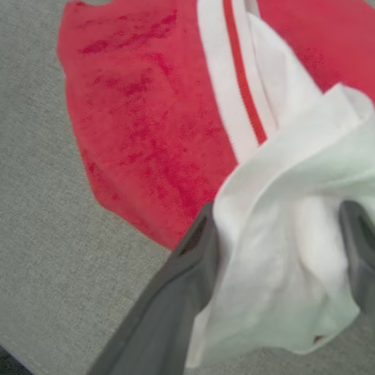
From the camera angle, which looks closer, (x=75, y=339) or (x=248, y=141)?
(x=248, y=141)

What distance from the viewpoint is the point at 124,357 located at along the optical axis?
0.07 m

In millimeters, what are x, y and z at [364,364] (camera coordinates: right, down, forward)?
(75, 77, 129)

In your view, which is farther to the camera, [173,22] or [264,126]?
[173,22]

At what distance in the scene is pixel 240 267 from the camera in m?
0.09

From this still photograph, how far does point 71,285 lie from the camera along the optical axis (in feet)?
0.65

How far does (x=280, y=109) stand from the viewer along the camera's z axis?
4.16 inches

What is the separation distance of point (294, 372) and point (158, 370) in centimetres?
10.2

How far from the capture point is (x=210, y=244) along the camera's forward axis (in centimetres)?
9.1

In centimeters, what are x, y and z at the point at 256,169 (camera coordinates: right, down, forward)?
(1.9, -0.5, 9.2)

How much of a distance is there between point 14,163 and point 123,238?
93 mm

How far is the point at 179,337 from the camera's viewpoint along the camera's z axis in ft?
0.24

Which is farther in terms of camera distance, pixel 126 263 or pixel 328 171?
pixel 126 263

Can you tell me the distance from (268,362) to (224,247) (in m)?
0.09

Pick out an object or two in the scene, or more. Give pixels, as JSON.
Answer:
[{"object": "jersey", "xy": [143, 106]}]

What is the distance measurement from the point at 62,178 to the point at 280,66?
153mm

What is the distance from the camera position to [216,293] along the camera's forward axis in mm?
94

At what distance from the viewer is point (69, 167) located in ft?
0.71
